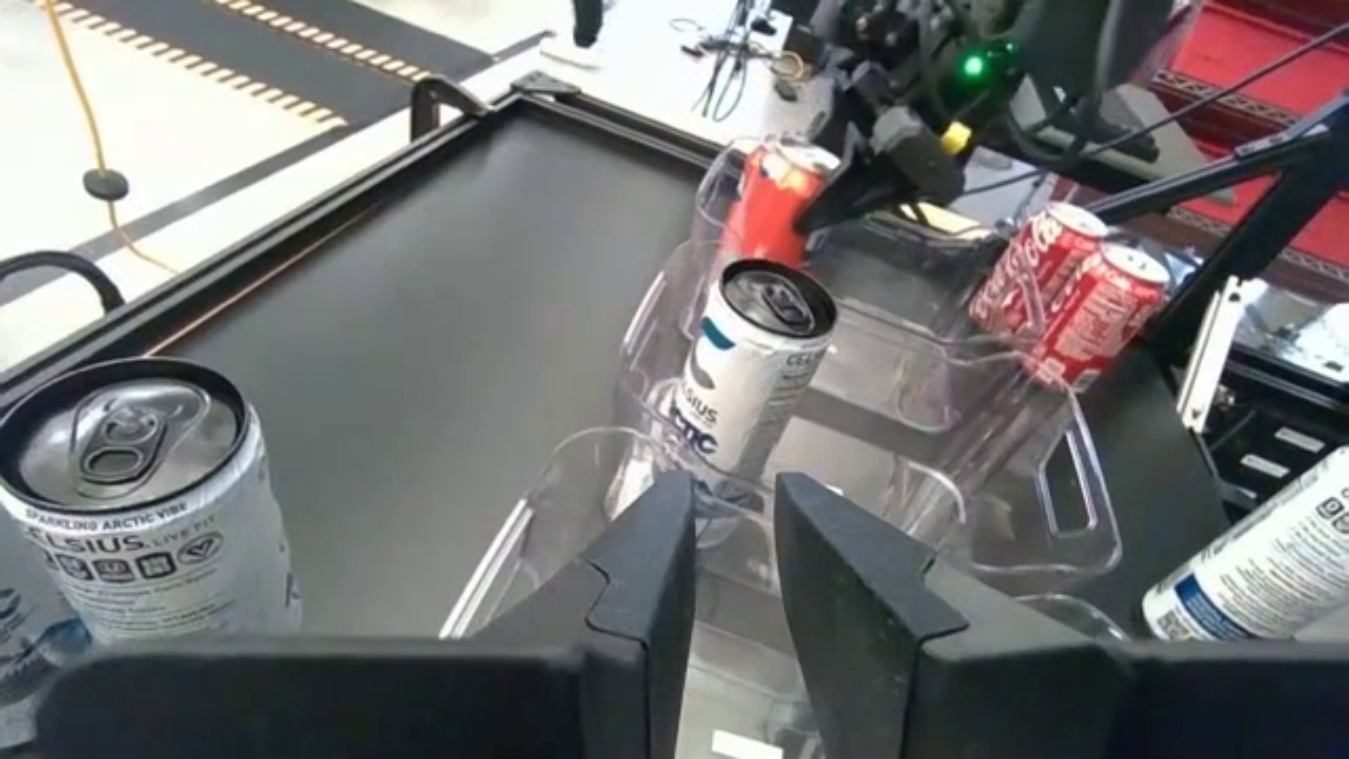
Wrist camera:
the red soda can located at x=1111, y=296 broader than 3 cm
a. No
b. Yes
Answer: b
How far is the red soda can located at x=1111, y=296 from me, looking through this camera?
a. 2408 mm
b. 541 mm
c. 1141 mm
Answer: b
